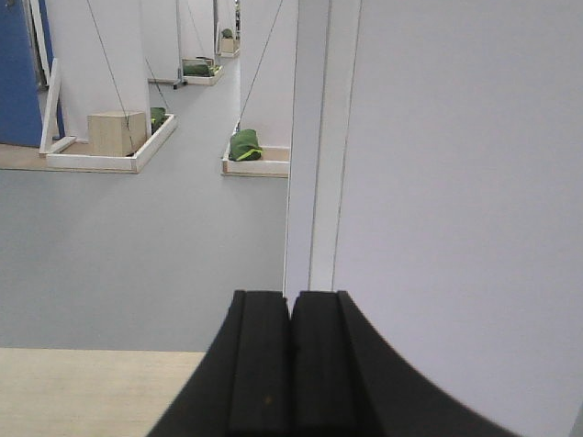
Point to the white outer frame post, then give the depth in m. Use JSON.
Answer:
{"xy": [314, 145], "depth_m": 0.509}

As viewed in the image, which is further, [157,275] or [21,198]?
[21,198]

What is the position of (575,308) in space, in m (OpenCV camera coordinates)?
(0.372, 0.119, 0.613)

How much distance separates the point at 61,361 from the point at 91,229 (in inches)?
36.08

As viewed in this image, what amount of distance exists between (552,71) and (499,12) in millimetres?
87

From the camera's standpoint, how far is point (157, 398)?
1261mm

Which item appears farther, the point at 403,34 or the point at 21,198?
the point at 21,198

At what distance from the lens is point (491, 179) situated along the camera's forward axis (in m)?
0.534

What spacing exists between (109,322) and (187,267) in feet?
1.354

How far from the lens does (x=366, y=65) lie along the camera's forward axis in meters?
0.484

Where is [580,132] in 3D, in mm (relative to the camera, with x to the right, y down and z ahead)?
(325, -97, 519)

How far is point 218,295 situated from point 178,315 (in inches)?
6.97

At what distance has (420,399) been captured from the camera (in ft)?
0.240

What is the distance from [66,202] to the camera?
7.973 feet

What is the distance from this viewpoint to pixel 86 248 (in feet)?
6.601

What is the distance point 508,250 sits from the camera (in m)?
0.569

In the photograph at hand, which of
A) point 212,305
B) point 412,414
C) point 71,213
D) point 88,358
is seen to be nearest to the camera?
point 412,414

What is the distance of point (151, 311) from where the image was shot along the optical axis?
5.404 feet
